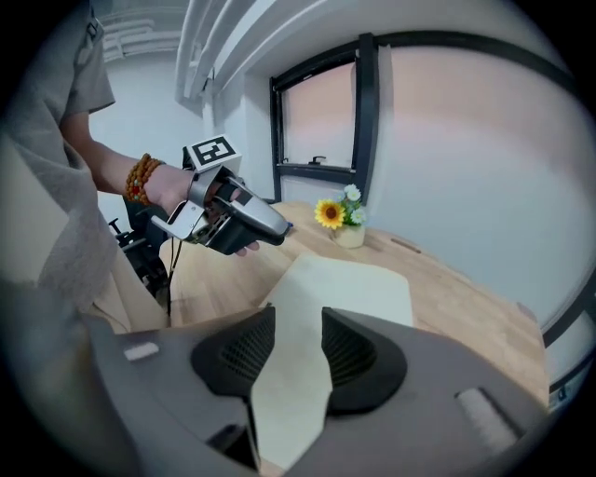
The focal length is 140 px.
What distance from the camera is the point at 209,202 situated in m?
0.17

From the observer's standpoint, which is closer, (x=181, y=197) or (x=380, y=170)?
(x=181, y=197)

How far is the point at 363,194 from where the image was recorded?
0.79 meters

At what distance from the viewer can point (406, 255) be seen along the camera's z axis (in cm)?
40.3

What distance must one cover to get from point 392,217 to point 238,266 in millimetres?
872

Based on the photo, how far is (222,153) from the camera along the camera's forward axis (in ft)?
0.53

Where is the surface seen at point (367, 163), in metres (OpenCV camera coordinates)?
(0.379, -0.424, 0.685)

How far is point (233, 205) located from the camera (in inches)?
6.47

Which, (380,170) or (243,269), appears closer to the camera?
(243,269)

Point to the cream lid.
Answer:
(345,284)

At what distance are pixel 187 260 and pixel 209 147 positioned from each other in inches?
14.90

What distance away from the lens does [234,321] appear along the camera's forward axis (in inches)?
3.12

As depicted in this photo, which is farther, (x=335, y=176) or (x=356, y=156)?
(x=335, y=176)

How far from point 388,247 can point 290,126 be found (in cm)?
127.1

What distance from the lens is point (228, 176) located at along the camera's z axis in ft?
0.55

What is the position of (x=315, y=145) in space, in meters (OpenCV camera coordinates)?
(0.122, -0.732, 0.977)

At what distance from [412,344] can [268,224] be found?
0.18 m

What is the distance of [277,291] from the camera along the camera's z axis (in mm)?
303
